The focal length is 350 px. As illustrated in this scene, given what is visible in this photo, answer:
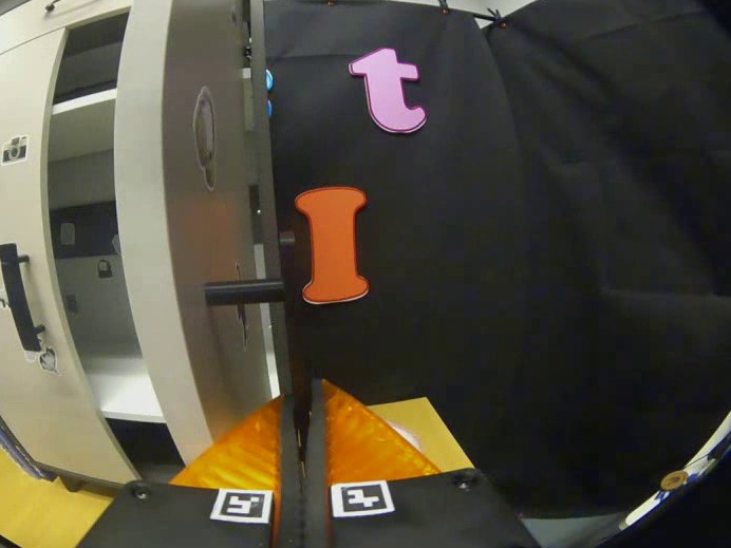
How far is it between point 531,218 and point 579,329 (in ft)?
1.085

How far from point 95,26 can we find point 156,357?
32.2cm

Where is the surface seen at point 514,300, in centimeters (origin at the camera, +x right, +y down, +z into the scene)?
(35.9, 7.5, 75.0)

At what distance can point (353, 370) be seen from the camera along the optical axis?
0.619 meters

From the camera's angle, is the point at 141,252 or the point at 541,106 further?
the point at 541,106

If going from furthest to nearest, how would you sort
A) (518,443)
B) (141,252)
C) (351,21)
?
(518,443), (351,21), (141,252)

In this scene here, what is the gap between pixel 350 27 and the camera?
1.750ft

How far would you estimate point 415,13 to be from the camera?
1.915 ft

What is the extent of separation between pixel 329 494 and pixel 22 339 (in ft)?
0.801

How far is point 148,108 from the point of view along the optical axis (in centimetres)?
6.5

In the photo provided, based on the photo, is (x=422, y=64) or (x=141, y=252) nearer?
(x=141, y=252)

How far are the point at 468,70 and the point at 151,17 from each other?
812 mm

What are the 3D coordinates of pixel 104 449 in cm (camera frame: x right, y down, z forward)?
(-21.8, 18.9, 19.4)

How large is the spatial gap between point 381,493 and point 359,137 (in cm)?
59.2

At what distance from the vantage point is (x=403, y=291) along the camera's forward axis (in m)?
0.624

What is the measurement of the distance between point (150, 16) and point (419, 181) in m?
0.584

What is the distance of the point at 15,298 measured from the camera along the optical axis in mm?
136

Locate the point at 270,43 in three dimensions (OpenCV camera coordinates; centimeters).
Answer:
(-15.4, -49.6, 48.1)

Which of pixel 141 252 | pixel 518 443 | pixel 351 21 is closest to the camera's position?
pixel 141 252

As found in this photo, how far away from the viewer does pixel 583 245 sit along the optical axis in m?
0.651

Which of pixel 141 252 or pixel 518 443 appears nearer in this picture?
pixel 141 252

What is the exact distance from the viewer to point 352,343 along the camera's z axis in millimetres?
609

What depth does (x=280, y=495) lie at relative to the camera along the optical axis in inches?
2.51
